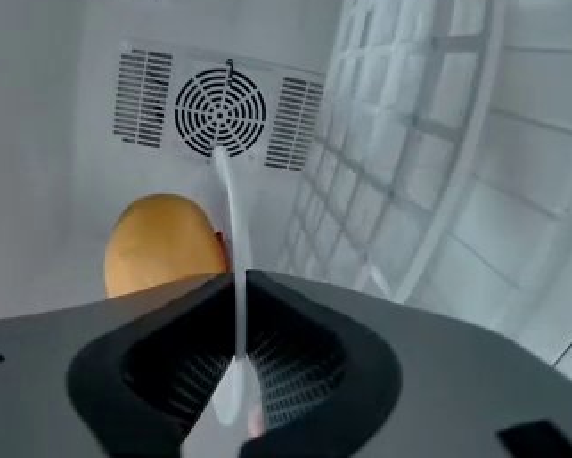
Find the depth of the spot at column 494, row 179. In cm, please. ~20.9 cm.
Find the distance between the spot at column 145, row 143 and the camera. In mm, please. ~216 mm.
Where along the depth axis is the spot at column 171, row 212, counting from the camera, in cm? ~12.0 cm.
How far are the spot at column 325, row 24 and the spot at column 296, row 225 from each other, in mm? ~181 mm.
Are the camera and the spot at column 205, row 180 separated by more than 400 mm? No.
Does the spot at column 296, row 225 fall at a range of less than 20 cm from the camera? No.
